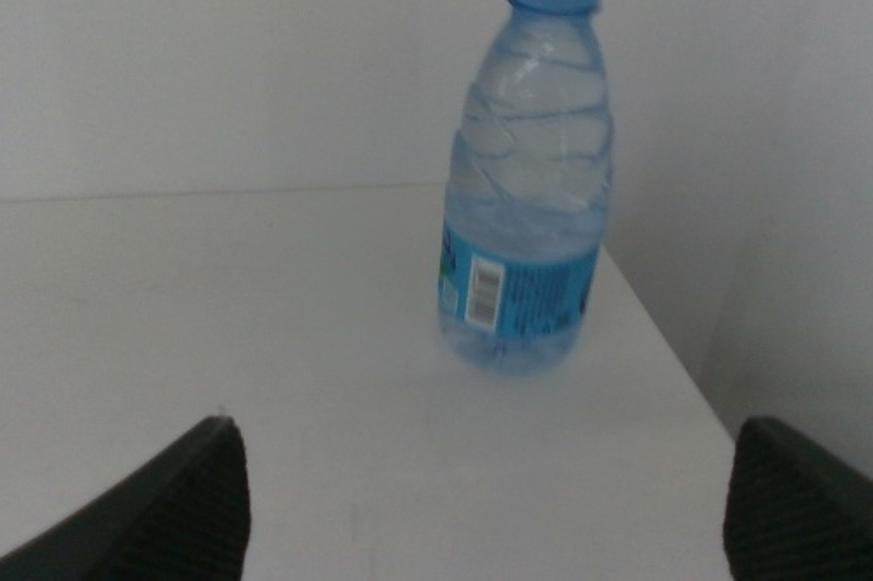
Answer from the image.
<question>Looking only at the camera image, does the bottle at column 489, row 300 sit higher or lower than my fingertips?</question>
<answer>Higher.</answer>
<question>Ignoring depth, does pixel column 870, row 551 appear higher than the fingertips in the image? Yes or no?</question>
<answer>No.</answer>
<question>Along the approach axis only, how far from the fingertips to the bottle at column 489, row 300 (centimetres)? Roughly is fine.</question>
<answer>18</answer>
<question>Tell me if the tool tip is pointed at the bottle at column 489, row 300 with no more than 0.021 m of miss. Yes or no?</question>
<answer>No.</answer>
